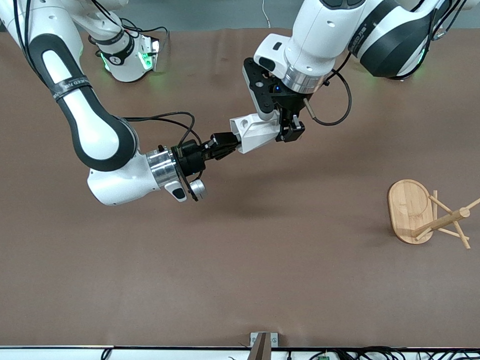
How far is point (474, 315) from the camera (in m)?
0.976
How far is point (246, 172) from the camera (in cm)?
116.0
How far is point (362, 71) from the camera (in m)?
1.304
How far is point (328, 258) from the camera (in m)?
1.045
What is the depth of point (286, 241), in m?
1.065
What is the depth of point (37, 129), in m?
1.236
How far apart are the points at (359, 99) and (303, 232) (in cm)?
56.6
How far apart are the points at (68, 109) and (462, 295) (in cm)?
115.0
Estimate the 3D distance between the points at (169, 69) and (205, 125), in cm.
31.0
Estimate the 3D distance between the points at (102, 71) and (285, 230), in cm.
96.6
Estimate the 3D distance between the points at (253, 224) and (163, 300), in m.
0.369
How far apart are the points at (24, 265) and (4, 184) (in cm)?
31.4
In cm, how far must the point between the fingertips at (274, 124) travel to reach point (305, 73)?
23.2
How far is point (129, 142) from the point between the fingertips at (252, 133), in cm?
28.1
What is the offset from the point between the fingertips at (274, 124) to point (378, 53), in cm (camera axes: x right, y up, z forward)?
14.9, 6.5, -25.2
